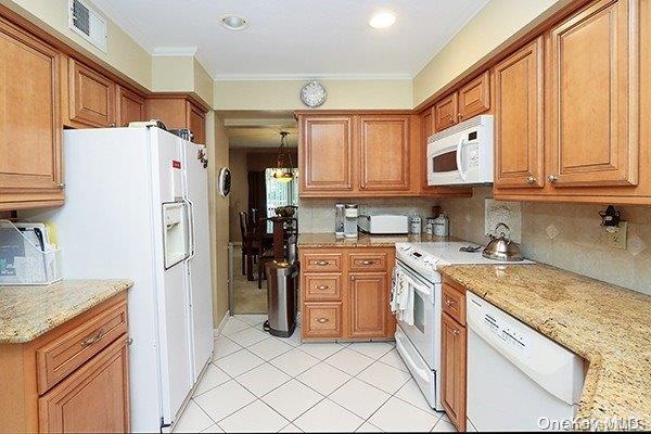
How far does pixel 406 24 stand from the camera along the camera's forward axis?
7.11 ft

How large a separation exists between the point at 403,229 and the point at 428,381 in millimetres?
1503

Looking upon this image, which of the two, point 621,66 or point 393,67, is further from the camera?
point 393,67

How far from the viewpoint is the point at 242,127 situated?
12.2 feet

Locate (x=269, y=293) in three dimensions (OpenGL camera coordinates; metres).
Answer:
(-0.52, -0.71, -3.17)

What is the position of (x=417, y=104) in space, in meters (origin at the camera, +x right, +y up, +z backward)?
(0.81, 1.00, -3.04)

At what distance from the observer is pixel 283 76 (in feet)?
10.0

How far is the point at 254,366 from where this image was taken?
259 centimetres

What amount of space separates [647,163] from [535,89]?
0.67m

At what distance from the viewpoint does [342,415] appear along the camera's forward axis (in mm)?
1929

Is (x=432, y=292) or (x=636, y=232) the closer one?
(x=636, y=232)

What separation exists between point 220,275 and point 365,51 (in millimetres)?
2358

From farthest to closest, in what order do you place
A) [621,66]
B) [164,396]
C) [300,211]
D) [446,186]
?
[300,211] > [446,186] > [164,396] > [621,66]

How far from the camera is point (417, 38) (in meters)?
2.37

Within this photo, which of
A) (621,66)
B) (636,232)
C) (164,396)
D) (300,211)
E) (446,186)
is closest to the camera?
(621,66)

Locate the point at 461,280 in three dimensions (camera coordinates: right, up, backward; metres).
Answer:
(0.67, -0.31, -1.67)

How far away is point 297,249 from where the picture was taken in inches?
122

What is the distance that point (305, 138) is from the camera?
3139 millimetres

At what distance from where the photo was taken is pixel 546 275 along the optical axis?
1.72 m

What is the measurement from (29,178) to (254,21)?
1472mm

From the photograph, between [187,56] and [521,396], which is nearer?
[521,396]

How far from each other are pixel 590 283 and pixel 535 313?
0.60 m

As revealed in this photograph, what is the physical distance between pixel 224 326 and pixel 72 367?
2.11 meters
